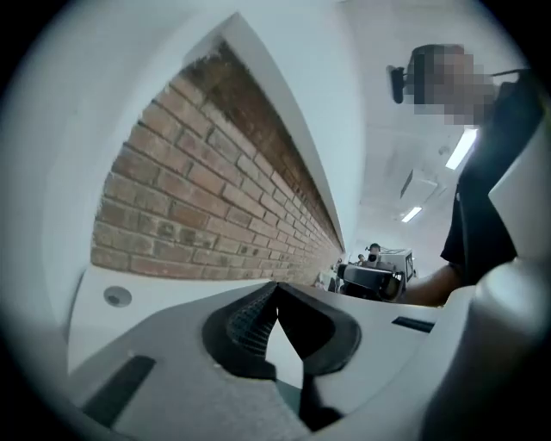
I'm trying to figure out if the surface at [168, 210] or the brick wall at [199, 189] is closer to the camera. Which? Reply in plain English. Between the surface at [168, 210] and the brick wall at [199, 189], the lens is nearest to the surface at [168, 210].
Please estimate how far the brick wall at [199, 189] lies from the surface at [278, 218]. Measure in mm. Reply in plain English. The segment joining the brick wall at [199, 189] and the surface at [278, 218] has a length of 429 millimeters.
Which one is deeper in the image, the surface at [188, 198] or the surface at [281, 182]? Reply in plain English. Between the surface at [188, 198] and the surface at [281, 182], the one that lies farther from the camera is the surface at [281, 182].
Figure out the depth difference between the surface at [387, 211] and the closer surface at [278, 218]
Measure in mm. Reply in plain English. The front-to-back separation from the surface at [278, 218] back to the surface at [387, 211] is 2707 millimeters.
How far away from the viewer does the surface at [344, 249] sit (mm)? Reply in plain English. The camera sees the surface at [344, 249] at a depth of 3308 millimeters.
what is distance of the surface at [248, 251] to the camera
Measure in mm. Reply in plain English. From the viewpoint of this photo, the surface at [248, 251] is 573 millimeters away.
